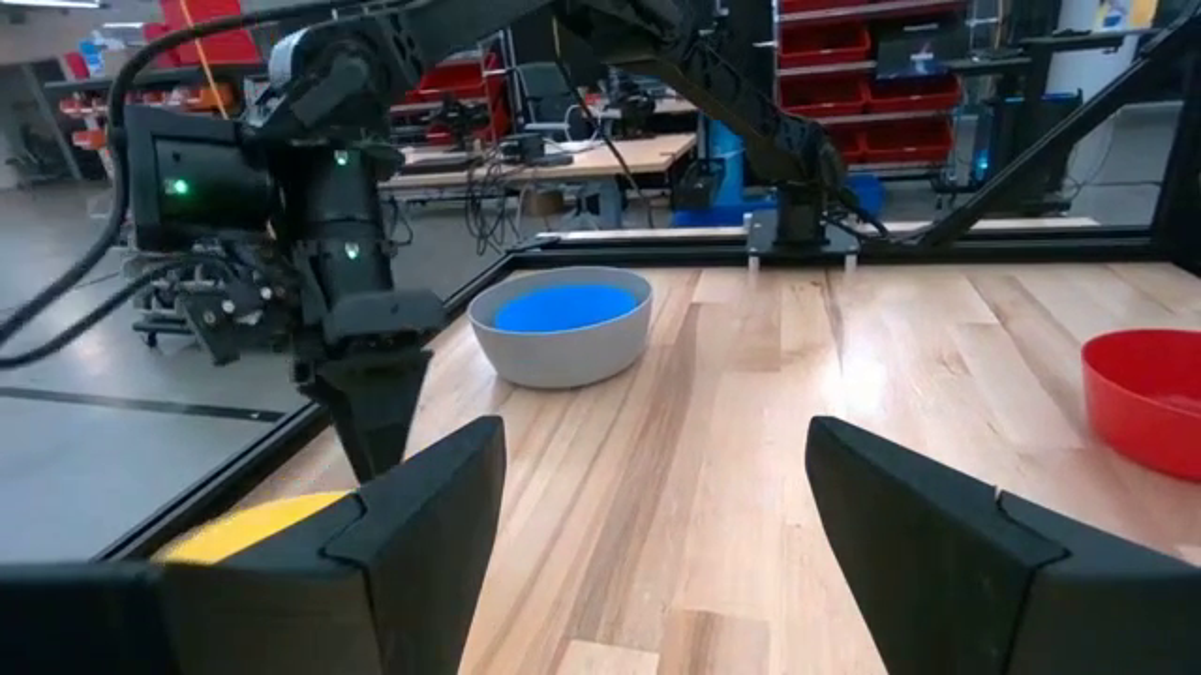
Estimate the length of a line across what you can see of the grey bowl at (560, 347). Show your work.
Actual span ≈ 14.1 cm
Opposite edges: (475, 336), (649, 321)
Span in the image = √((649 - 475)² + (336 - 321)²) = 175 px
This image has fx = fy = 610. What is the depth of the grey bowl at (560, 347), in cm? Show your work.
Distance from the camera = focal length · actual span / span in the image = 610 · 14.1 / 175 = 49.1 cm
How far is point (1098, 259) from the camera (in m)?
0.637
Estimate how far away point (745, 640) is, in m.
0.269
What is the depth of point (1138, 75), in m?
0.573
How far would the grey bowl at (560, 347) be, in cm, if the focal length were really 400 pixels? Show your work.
Distance from the camera = focal length · actual span / span in the image = 400 · 14.1 / 175 = 32.2 cm
